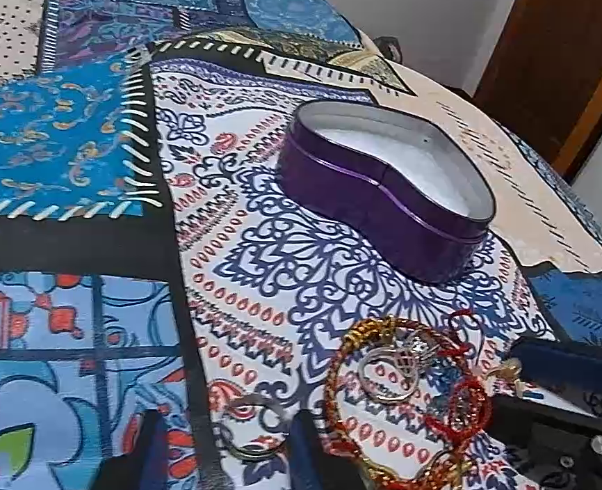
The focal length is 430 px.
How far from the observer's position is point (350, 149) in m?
0.171

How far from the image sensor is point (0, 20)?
1.387 feet

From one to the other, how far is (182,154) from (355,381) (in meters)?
0.141

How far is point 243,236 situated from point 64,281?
0.251ft

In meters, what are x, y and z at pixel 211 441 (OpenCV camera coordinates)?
(-0.026, 0.058, 0.115)

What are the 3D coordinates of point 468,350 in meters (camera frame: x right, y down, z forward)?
(0.067, 0.039, 0.157)

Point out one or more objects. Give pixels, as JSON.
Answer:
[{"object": "small silver hoop", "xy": [257, 428]}]

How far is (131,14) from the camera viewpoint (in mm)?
522

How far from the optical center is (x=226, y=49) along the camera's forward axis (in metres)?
0.286

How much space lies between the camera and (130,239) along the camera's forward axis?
0.501 ft

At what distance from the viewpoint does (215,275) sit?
0.531 feet

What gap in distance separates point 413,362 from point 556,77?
6.640ft

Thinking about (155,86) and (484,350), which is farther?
(155,86)

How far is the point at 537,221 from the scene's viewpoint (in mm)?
284

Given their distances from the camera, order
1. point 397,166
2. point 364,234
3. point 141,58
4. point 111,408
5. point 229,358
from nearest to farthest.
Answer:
point 111,408
point 229,358
point 364,234
point 397,166
point 141,58

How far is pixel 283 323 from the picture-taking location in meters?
0.151

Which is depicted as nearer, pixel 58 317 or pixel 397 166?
pixel 58 317

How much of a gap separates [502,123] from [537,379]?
84.05 inches
